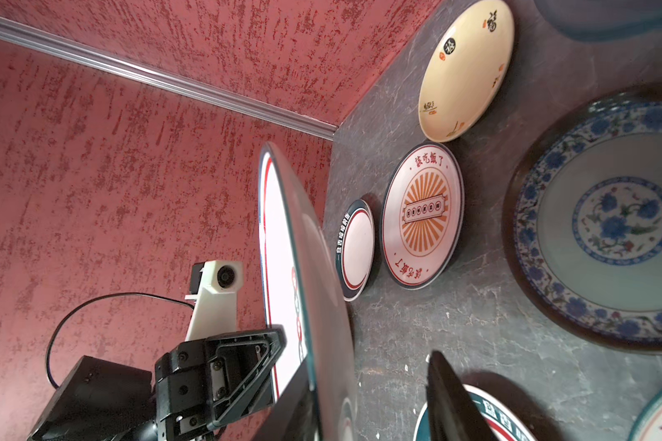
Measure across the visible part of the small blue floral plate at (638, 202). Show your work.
Actual span ≈ 14.8 cm
Opposite edges: (638, 86), (638, 350)
Span in the image = 350 - 86 = 264 px
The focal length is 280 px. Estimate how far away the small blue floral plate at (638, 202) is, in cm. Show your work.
Distance = focal length × actual span / span in the image = 280 × 14.8 / 264 = 15.7 cm
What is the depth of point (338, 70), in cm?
65.5
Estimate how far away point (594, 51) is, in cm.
21.5
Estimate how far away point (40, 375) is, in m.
0.57
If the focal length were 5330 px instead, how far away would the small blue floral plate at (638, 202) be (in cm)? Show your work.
Distance = focal length × actual span / span in the image = 5330 × 14.8 / 264 = 298.8 cm
